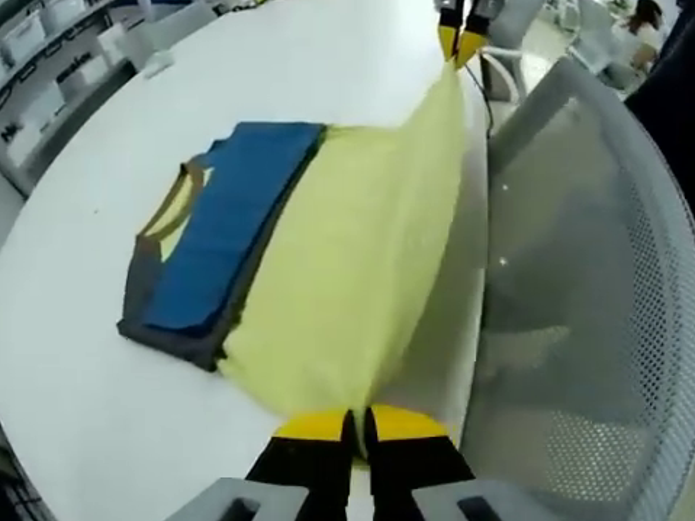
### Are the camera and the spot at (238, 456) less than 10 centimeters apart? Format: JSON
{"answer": false}

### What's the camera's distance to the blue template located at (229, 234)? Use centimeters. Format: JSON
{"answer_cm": 31.7}

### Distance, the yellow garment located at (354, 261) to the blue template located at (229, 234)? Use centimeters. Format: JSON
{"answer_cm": 14.0}

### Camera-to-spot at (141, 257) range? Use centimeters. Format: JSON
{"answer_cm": 32.2}

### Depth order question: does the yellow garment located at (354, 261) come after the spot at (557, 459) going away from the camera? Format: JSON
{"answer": true}

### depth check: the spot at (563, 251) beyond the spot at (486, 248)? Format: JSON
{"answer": false}

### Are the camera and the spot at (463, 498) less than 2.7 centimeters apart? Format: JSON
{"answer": false}

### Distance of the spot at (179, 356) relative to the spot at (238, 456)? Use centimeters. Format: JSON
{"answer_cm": 10.9}

